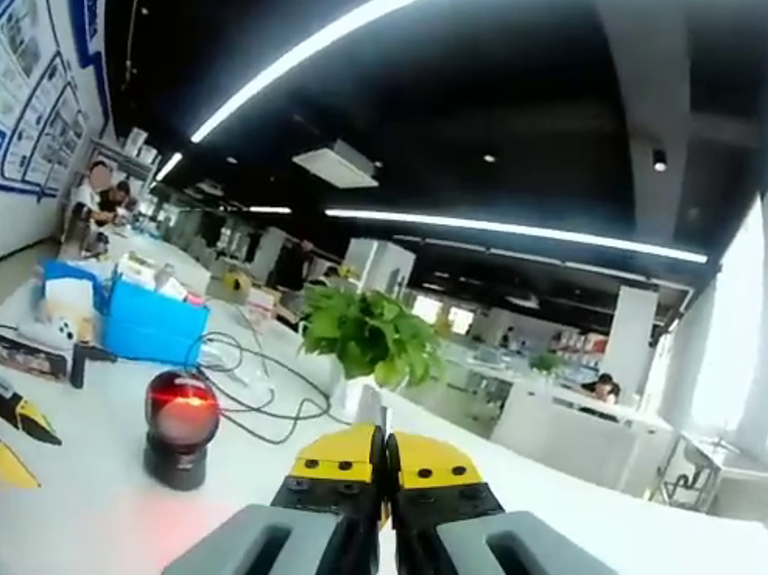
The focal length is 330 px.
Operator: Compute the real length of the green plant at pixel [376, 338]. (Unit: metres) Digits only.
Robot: 0.325
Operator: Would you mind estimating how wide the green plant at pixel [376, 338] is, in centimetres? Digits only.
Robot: 19.2
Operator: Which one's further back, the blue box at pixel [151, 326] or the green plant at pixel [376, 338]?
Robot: green plant
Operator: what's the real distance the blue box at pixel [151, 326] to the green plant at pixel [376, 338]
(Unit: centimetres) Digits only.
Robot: 49.0
